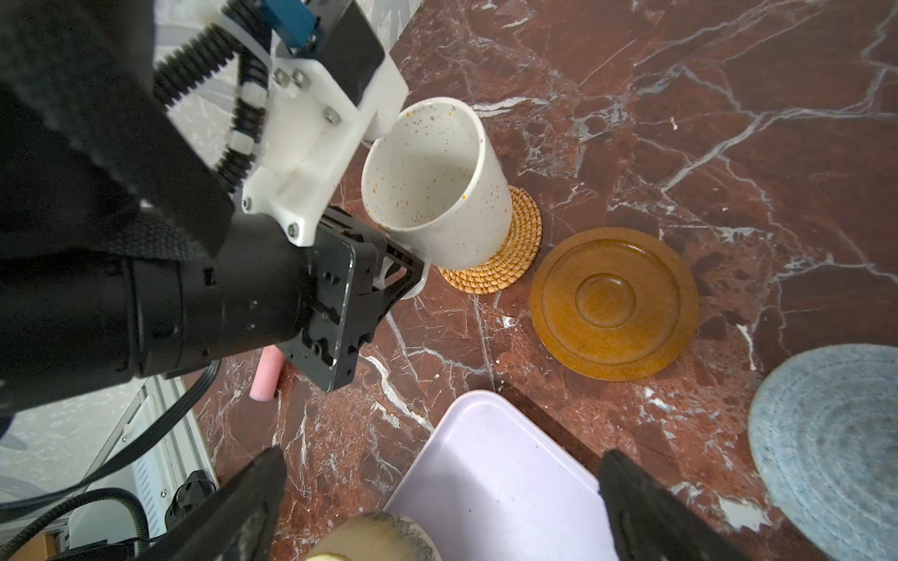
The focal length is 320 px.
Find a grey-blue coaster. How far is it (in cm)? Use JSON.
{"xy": [793, 431], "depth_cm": 17.6}
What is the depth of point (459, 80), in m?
0.388
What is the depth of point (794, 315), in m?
0.194
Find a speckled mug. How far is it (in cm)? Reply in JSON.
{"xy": [466, 205], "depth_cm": 18.2}
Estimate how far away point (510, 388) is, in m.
0.258
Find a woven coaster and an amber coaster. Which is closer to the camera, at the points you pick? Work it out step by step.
Woven coaster: pixel (484, 279), depth ≈ 29.0 cm
Amber coaster: pixel (612, 293), depth ≈ 23.8 cm
Depths: 23.8 < 29.0
Closer to the camera: amber coaster
